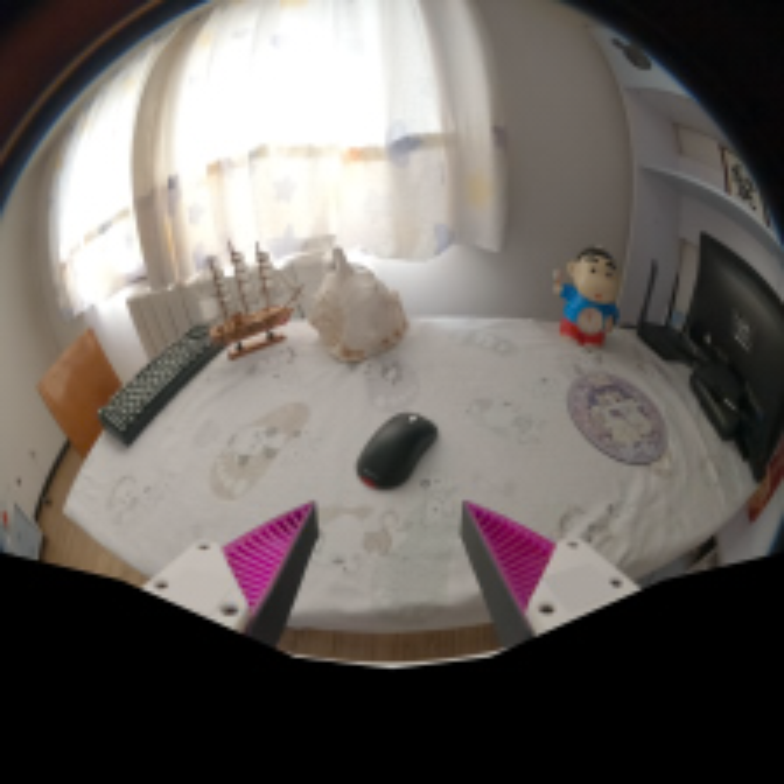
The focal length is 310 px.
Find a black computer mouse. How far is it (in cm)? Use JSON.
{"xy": [393, 453], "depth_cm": 36.0}
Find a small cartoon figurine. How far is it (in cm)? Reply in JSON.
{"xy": [589, 313], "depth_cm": 54.1}
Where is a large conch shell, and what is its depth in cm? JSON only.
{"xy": [355, 313], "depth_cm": 52.4}
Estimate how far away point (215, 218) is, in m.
0.648
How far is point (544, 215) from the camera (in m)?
0.698
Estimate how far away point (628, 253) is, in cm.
67.5
